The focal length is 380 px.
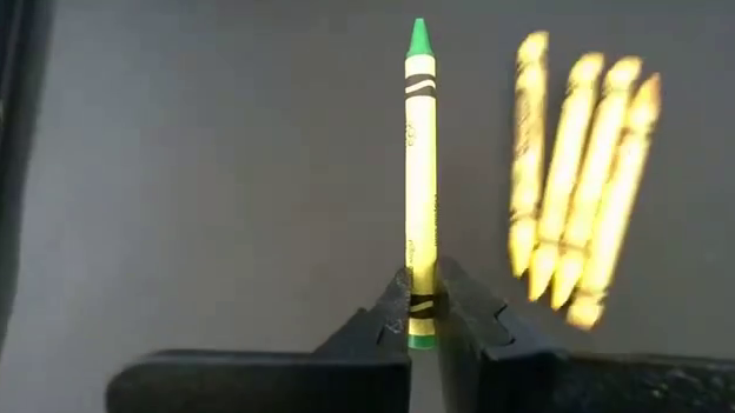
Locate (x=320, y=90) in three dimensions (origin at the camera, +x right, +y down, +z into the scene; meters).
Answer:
(-0.023, -0.056, 0.185)

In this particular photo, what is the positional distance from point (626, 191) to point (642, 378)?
11.8cm

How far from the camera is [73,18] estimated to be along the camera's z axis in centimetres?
24.7

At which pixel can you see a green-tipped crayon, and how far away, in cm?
(419,172), 10.8 cm

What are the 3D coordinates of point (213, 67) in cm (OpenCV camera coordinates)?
(-8.3, -7.5, 20.7)

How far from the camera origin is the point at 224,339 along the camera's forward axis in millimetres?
179

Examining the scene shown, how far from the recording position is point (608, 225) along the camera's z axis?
13.5 cm

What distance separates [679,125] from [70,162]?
1.003ft

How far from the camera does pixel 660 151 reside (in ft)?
0.454

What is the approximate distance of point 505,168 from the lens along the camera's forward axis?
0.154 meters

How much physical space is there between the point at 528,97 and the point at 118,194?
0.215 metres

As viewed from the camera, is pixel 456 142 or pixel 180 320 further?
pixel 180 320

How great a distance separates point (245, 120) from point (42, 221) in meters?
0.145

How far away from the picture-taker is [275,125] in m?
0.189

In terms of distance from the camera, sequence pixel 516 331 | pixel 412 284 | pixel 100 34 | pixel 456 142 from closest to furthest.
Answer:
pixel 516 331
pixel 412 284
pixel 456 142
pixel 100 34

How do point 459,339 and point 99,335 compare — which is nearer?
point 459,339

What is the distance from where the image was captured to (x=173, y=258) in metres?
0.195

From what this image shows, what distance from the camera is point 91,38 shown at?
0.239 m
